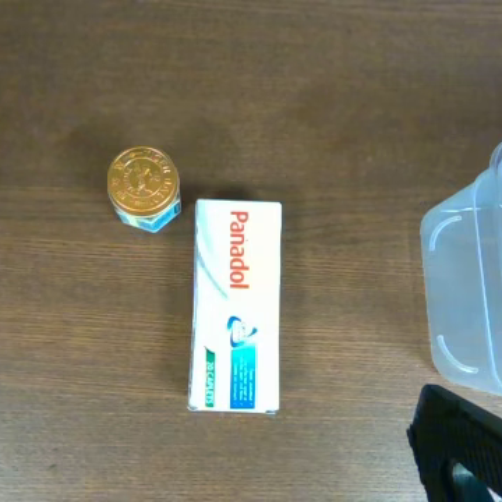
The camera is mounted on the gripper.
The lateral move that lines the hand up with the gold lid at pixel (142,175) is 1 inch to the left.
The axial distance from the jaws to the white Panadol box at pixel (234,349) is 5 inches.
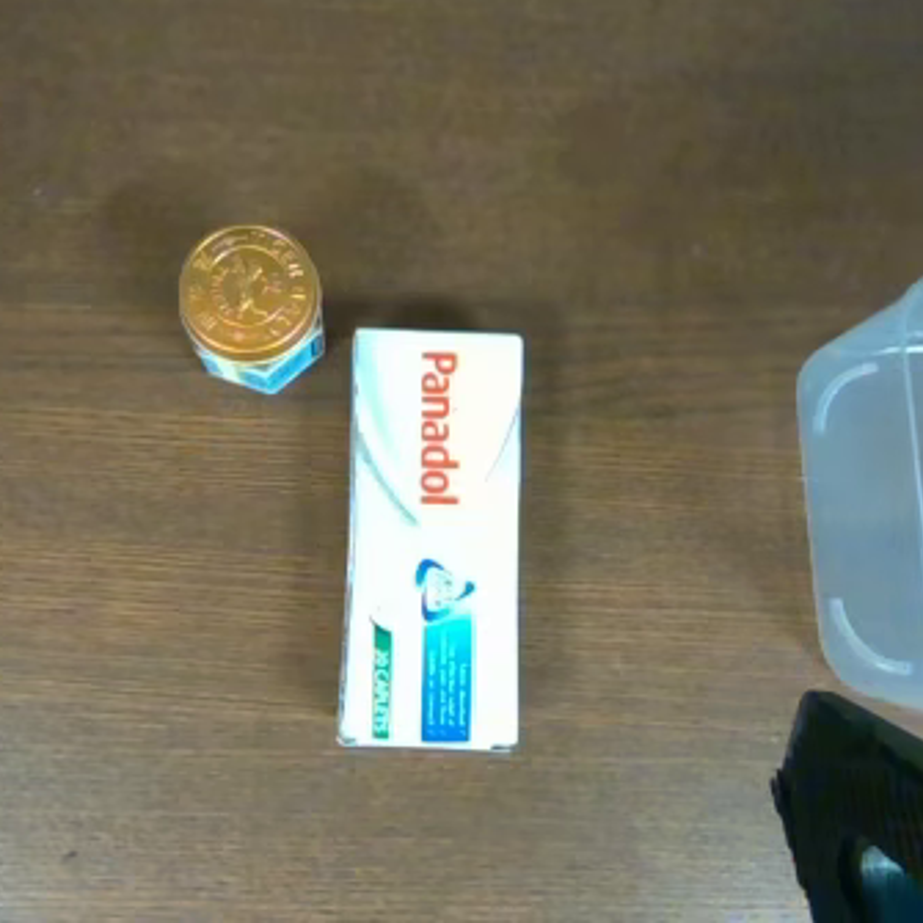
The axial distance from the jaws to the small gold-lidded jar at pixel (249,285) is 7 inches.
